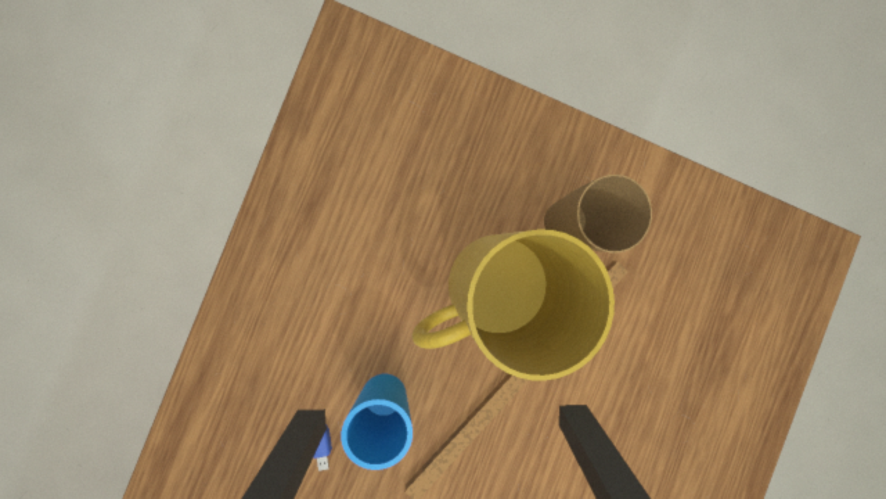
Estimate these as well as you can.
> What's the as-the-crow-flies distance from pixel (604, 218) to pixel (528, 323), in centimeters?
Approximately 11 centimeters
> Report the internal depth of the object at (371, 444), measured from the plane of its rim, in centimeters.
Approximately 6 centimeters
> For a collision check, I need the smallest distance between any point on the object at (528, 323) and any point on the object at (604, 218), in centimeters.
Approximately 1 centimeter
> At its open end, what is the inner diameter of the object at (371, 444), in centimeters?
Approximately 4 centimeters
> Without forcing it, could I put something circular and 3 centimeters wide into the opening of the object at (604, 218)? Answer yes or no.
Yes
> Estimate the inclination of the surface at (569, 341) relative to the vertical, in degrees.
Approximately 0 deg
